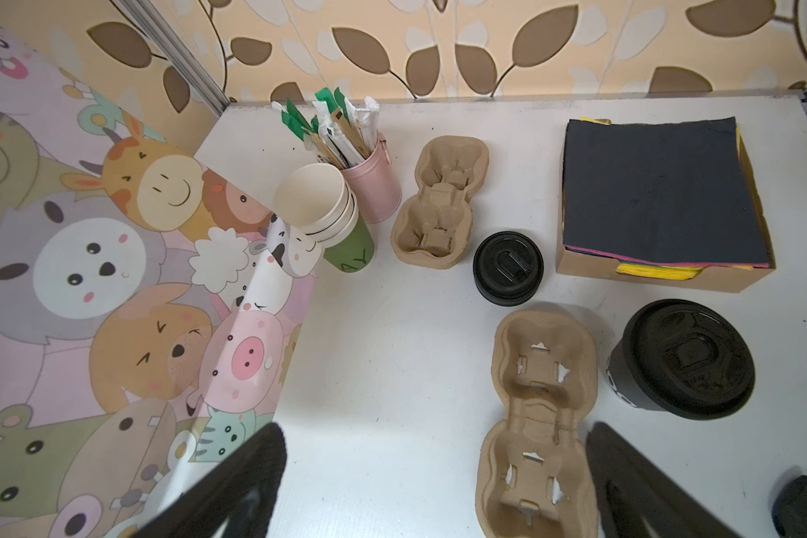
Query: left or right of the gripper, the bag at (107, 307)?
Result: left
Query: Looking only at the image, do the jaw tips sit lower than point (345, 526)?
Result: no
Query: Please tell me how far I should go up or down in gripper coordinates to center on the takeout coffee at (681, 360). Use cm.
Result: down by 8.1
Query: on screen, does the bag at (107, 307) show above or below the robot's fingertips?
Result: above
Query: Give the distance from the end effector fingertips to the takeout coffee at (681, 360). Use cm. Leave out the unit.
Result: 24.2
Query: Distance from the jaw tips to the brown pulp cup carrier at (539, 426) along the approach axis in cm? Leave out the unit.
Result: 14.1
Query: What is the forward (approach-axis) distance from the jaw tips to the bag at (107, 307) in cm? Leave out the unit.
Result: 10.4
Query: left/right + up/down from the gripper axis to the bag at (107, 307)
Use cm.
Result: left by 20.7, down by 2.3
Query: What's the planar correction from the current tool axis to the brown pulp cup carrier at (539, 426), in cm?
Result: right by 10.6, down by 18.1
